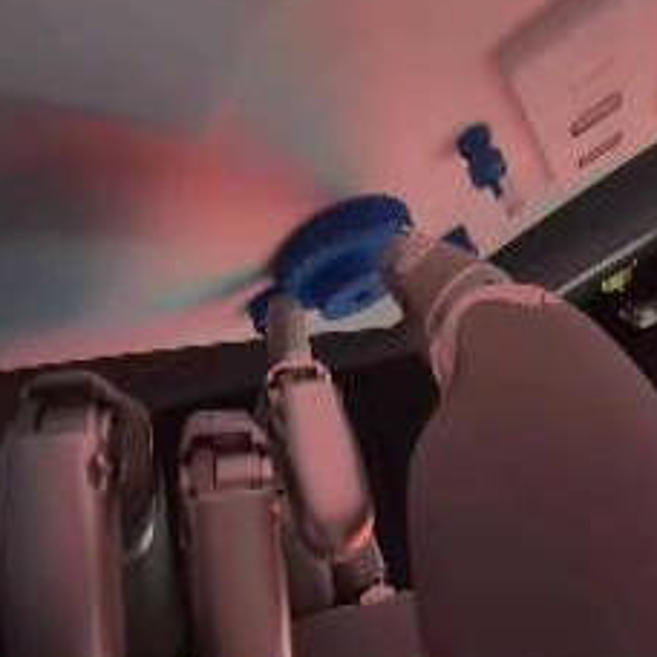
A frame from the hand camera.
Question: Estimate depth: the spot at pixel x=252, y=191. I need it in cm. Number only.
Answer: 11.4

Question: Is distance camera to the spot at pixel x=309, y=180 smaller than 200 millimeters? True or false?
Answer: True.

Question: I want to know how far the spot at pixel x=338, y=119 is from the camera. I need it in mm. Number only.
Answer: 101

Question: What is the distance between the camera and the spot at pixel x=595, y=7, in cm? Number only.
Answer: 7.6

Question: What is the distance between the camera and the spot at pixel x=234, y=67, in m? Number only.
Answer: 0.074

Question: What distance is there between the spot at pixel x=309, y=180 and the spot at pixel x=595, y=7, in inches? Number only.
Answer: 3.6

